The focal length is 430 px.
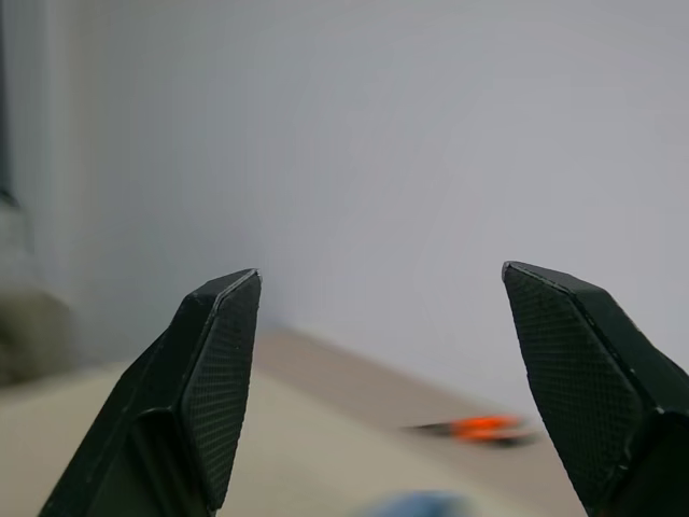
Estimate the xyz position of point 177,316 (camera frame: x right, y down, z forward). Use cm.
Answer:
(-2.8, 1.0, 7.2)

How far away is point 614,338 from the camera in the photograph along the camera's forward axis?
65 mm

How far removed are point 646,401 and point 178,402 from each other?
0.210ft

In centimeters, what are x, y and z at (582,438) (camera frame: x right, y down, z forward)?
(4.1, 3.0, 7.0)

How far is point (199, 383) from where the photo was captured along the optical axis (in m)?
0.06

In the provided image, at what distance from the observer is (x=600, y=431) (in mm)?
66

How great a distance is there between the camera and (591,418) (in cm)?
6.8

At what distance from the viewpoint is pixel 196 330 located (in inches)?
2.70

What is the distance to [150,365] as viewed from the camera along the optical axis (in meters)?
0.06

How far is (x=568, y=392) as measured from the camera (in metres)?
0.07

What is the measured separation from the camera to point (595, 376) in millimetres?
66

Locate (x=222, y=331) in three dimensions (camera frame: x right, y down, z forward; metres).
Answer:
(-0.020, 0.013, 0.073)

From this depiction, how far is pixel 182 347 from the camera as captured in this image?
0.216 ft

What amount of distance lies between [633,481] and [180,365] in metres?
0.07
